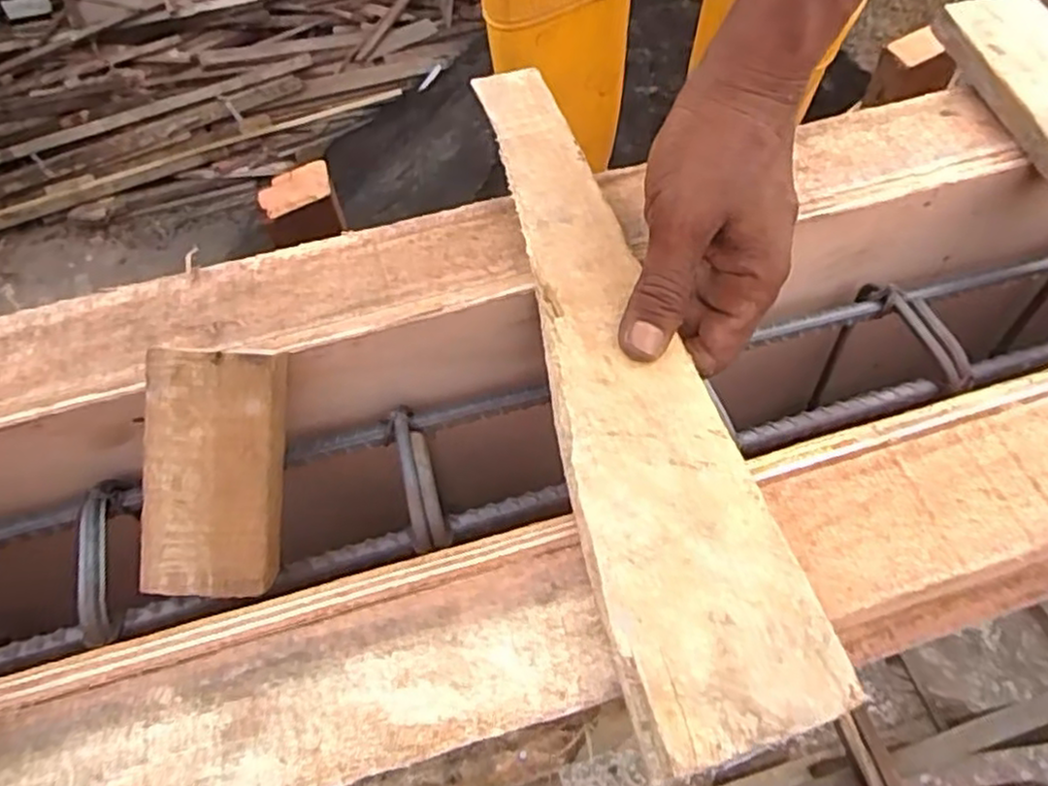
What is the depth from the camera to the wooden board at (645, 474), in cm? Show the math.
Edges: (536, 70), (763, 751)
Real size across the view ≈ 31.8 cm
Apparent size = √((763 − 536)² + (751 − 70)²) = 718 px
Focal length ≈ 720 px
Distance = focal length × real size / apparent size = 720 × 31.8 / 718 = 31.9 cm
